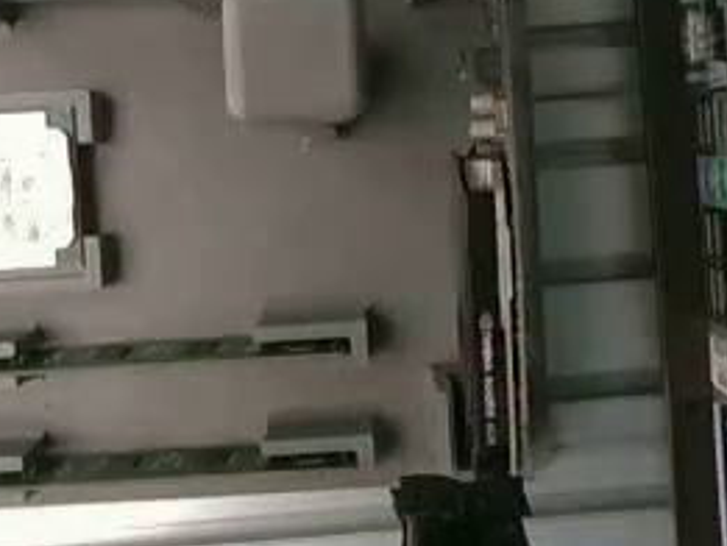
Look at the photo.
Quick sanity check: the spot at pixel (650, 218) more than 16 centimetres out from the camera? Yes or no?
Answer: Yes.
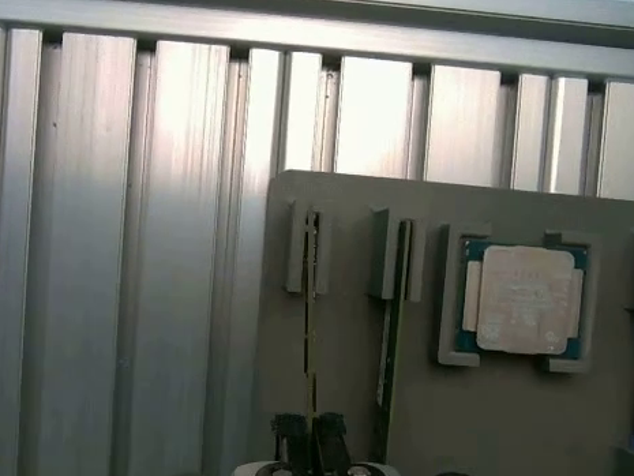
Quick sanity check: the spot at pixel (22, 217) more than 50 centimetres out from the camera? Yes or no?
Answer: No.
